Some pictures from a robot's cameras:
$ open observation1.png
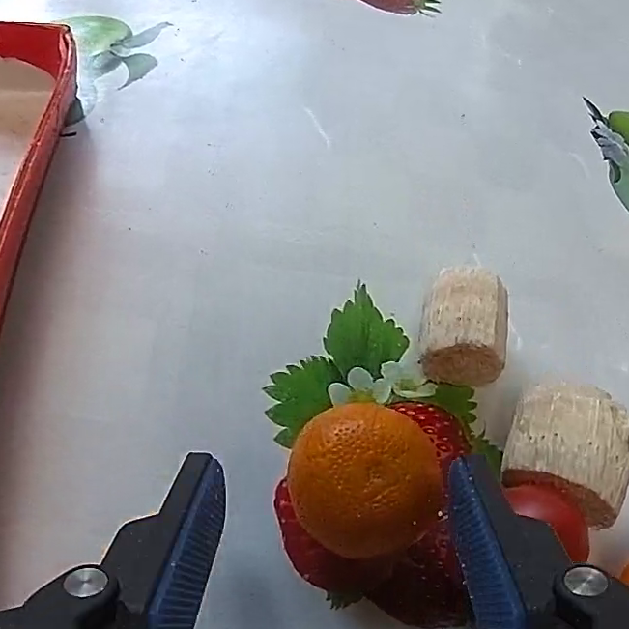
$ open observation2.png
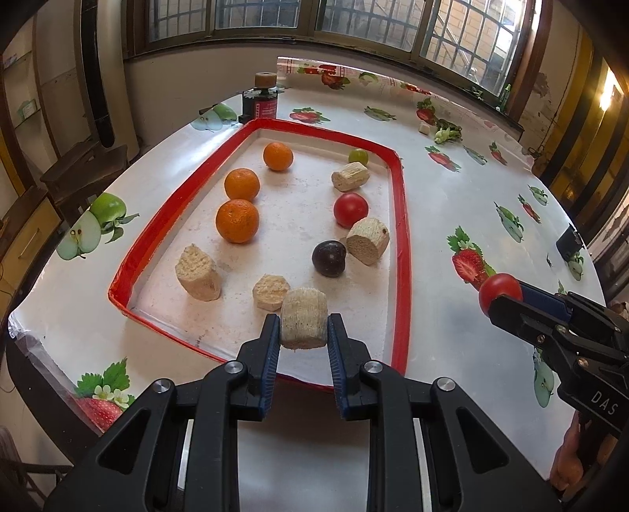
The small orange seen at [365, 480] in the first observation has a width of 1.3 inches.
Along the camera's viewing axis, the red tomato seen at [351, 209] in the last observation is 8.3 inches out.
